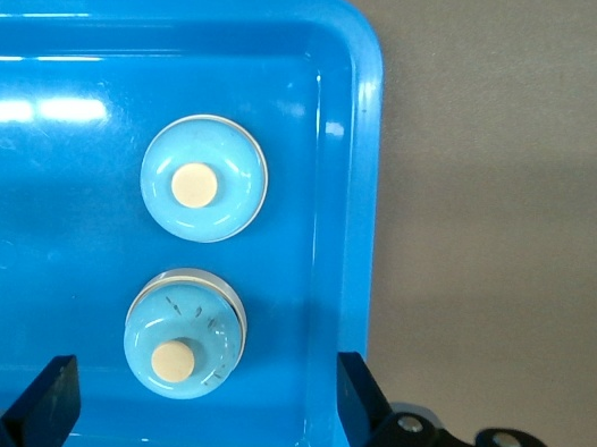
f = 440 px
| approach-axis distance from fingertips to the light blue bell at (183, 334) | 3.8cm. |
| planar fingertip move to the blue tray at (353, 154) | Right 6.3cm, then up 7.6cm. |
| TCP to the blue tray at (353, 154) along tool axis | 4.1cm. |
| the light blue bell at (183, 334) horizontal offset from tool tip | Left 1.3cm. |
